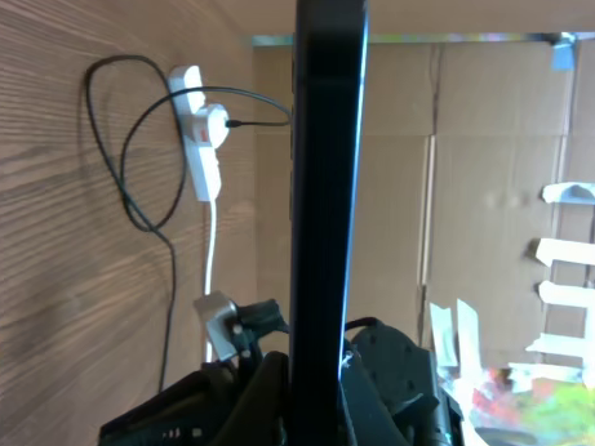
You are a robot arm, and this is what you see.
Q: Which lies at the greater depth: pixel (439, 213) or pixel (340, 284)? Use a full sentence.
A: In this photo, of pixel (439, 213) and pixel (340, 284), the more distant one is pixel (439, 213).
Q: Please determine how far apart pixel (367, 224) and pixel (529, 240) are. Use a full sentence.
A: The straight-line distance between pixel (367, 224) and pixel (529, 240) is 397 millimeters.
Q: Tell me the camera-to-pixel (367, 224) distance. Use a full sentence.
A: The depth of pixel (367, 224) is 1062 millimeters.
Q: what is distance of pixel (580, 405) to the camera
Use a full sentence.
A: The z-distance from the camera to pixel (580, 405) is 1104 millimeters.
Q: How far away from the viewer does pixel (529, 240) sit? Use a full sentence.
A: Pixel (529, 240) lies at roughly 1026 millimeters from the camera.
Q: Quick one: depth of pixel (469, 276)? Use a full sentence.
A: The estimated depth of pixel (469, 276) from the camera is 1062 millimeters.
